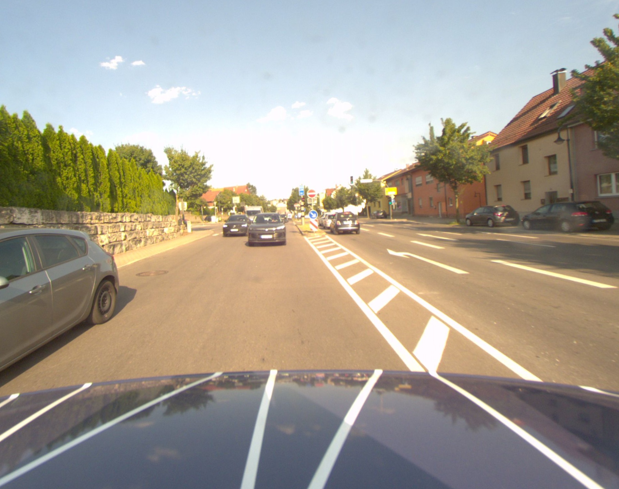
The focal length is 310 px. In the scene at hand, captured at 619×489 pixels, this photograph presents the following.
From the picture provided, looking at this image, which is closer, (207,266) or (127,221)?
(207,266)

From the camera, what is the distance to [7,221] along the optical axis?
7.25m

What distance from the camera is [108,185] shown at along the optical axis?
13.1m

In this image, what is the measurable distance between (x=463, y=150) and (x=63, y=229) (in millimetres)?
27573

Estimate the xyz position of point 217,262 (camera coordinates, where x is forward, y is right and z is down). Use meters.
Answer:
(10.81, -3.35, 0.61)

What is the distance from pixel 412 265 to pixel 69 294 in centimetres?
838

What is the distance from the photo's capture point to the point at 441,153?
26.6m

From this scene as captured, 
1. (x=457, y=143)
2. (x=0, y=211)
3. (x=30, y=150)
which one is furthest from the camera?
(x=457, y=143)

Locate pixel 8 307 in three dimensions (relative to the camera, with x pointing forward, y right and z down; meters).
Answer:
(2.71, -2.89, 0.61)

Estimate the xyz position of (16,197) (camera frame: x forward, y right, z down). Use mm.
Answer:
(7826, -8407, -1330)

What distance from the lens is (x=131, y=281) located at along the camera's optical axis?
7.89 metres

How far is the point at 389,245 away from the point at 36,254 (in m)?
13.3

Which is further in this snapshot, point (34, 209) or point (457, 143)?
point (457, 143)

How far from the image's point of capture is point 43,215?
8687 millimetres

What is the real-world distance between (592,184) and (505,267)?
15922mm

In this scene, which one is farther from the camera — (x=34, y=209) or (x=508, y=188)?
(x=508, y=188)

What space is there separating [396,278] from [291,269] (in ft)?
9.72

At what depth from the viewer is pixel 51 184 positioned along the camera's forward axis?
950 cm

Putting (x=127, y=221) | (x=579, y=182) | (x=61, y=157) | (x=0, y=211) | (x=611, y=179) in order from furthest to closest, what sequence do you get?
(x=579, y=182) > (x=611, y=179) > (x=127, y=221) > (x=61, y=157) > (x=0, y=211)

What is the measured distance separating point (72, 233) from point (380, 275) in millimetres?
10194

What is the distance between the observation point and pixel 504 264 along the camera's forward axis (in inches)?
368

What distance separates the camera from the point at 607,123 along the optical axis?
13332mm

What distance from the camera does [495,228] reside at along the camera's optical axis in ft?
71.1
